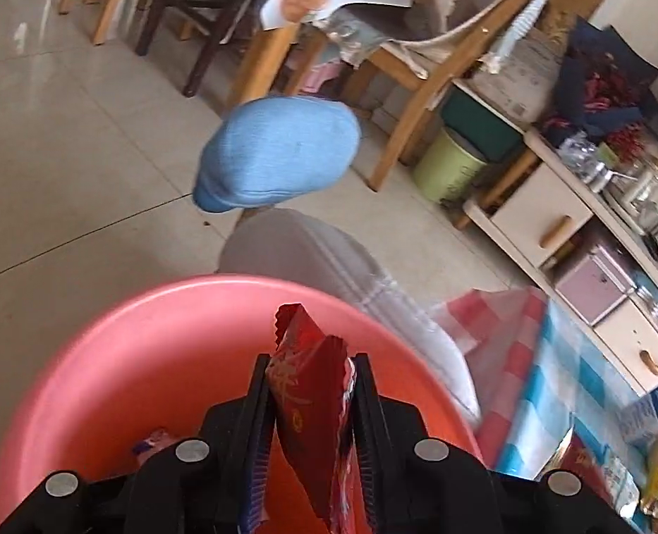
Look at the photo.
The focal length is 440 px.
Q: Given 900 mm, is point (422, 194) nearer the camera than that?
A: No
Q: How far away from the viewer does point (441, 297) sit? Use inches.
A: Looks like 48.1 in.
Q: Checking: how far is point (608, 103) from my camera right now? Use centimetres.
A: Maybe 110.7 cm.
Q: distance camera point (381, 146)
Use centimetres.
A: The camera is 166.5 cm from point (381, 146).
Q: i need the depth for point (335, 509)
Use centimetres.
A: It's roughly 8.2 cm from the lens.
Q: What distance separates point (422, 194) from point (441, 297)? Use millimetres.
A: approx 505 mm
